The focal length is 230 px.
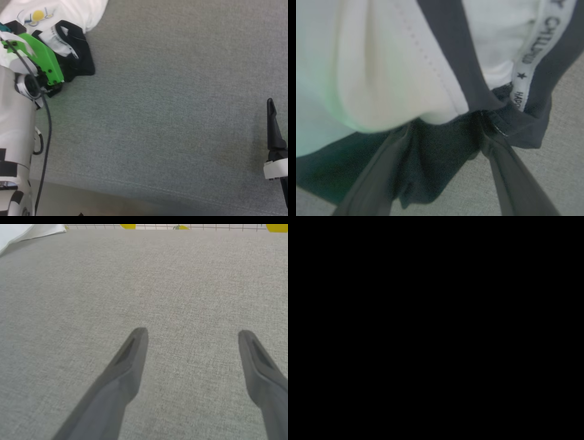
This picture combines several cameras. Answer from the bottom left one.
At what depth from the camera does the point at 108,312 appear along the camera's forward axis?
0.693 feet

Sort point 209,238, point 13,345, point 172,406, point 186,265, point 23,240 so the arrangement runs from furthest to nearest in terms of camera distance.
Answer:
point 23,240 > point 209,238 > point 186,265 > point 13,345 > point 172,406

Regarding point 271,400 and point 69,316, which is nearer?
point 271,400

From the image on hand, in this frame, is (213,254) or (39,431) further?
(213,254)

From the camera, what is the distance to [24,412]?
163 millimetres

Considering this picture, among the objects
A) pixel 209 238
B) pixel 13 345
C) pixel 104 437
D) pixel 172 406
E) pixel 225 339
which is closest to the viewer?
pixel 104 437

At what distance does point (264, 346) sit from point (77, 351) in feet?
0.451

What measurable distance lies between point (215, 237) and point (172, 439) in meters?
0.264

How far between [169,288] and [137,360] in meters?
0.141

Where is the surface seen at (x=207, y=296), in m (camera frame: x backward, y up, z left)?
(-0.199, 0.032, -0.058)

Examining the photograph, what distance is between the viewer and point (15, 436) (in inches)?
6.06

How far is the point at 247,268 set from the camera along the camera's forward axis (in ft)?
0.720

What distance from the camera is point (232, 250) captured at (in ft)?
0.843

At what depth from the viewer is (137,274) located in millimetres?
250

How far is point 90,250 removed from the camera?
0.328 metres

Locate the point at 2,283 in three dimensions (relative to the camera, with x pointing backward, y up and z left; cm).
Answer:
(-29.6, 5.9, 16.6)

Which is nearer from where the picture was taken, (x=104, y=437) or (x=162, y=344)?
(x=104, y=437)

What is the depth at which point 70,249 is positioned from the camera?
34.2 cm

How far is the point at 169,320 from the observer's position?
188 mm

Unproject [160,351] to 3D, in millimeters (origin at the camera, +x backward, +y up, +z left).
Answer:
(-167, -14, -12)

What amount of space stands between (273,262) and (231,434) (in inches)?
7.44

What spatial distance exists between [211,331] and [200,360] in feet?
0.091

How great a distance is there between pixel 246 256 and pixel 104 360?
19.1cm
